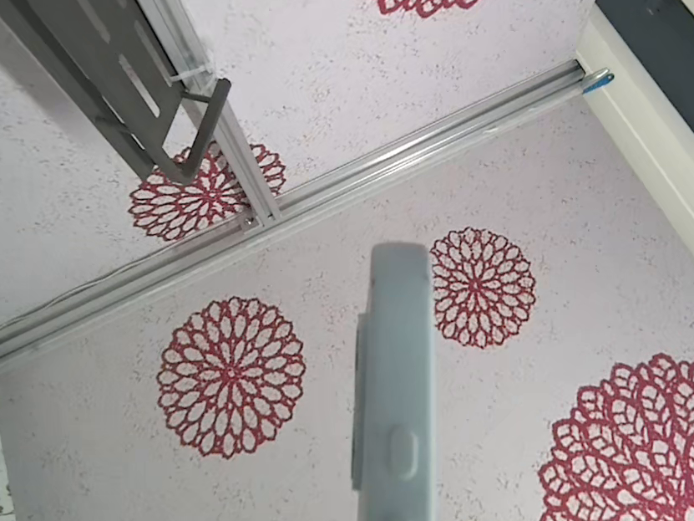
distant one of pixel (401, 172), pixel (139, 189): pixel (401, 172)
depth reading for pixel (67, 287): 82.4 cm
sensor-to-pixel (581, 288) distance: 77.6 cm
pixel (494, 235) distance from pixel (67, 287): 61.1 cm
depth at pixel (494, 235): 82.1 cm
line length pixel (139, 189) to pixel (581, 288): 60.2 cm
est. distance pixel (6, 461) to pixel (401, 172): 66.2 cm
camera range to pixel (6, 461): 80.0 cm
